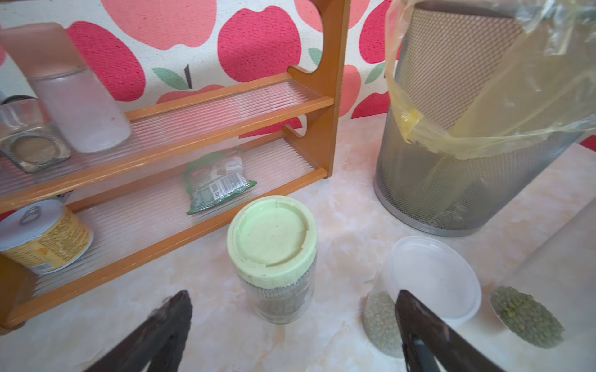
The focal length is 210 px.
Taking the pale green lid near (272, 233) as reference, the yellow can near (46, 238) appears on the left side in the photo.
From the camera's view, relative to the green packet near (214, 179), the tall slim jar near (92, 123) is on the left.
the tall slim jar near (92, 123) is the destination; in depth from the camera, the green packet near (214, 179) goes closer
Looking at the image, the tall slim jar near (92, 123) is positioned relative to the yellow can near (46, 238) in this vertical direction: up.
